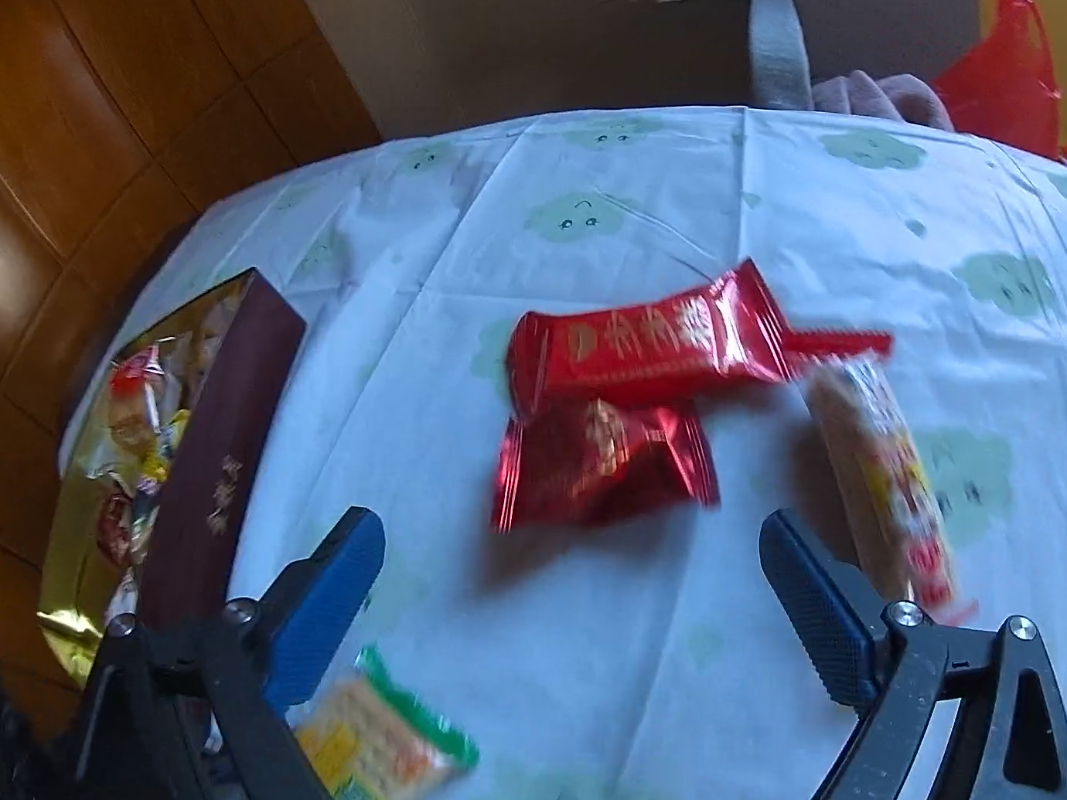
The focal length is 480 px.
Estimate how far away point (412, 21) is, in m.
1.13
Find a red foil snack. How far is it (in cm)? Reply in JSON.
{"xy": [589, 461], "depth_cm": 15.0}
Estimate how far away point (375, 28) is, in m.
1.18
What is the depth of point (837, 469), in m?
0.13
